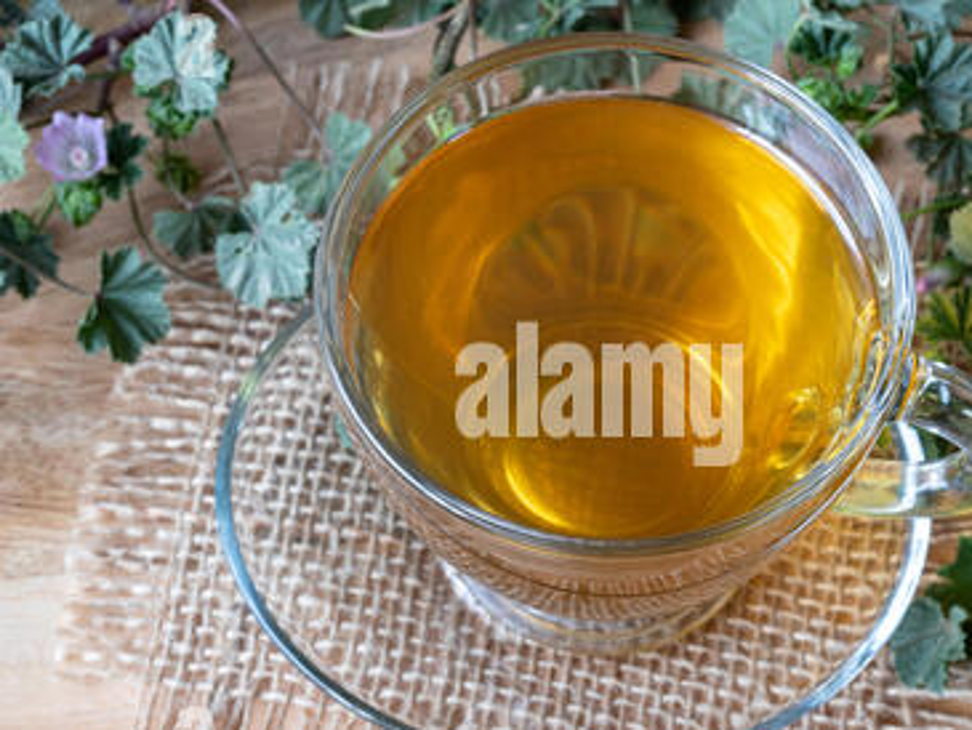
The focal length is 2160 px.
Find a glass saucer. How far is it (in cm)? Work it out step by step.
Pixel: (488, 670)
Opposite edges: (222, 536), (850, 680)
Apparent span = √((850 - 222)² + (680 - 536)²) = 644 px
True span ≈ 12.0 cm
Depth = focal length · true span / apparent span = 2160 · 12.0 / 644 = 40.2 cm
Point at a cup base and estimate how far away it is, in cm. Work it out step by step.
Pixel: (576, 627)
Opposite edges: (459, 598), (701, 624)
Apparent span = √((701 - 459)² + (624 - 598)²) = 243 px
True span ≈ 4.5 cm
Depth = focal length · true span / apparent span = 2160 · 4.5 / 243 = 40.0 cm
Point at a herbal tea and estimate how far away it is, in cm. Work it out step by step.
Pixel: (611, 318)
Opposite edges: (350, 297), (866, 339)
Apparent span = √((866 - 350)² + (339 - 297)²) = 518 px
True span ≈ 9.3 cm
Depth = focal length · true span / apparent span = 2160 · 9.3 / 518 = 38.8 cm
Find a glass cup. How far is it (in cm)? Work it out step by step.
Pixel: (736, 547)
Opposite edges: (363, 153), (944, 515)
Apparent span = √((944 - 363)² + (515 - 153)²) = 685 px
True span ≈ 11.6 cm
Depth = focal length · true span / apparent span = 2160 · 11.6 / 685 = 36.6 cm
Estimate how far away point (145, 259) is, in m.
0.44
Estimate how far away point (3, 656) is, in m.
0.41
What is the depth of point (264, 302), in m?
0.42
